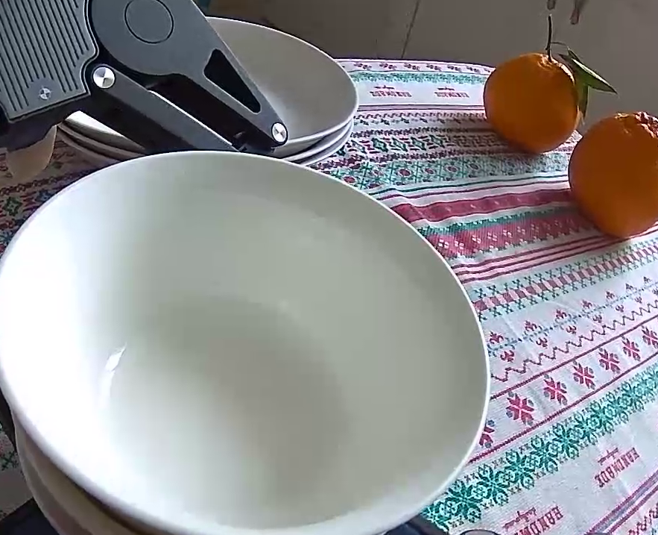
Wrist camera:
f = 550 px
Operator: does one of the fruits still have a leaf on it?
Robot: Yes, the one further back has a green leaf on its stem.
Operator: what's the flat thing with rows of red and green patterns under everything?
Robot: A patterned tablecloth
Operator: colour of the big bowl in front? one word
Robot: White
Operator: Of the two, the spot at pixel (x=24, y=289) and the tablecloth at (x=651, y=383), which one is farther back?
Robot: The tablecloth at (x=651, y=383)
Operator: Could you estimate how far the spot at pixel (x=184, y=503) is from the camera, in centimeters? Round it.
Robot: 12 cm
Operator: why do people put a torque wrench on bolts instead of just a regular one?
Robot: It lets you tighten a bolt to a set torque so it's neither too loose nor overtightened.
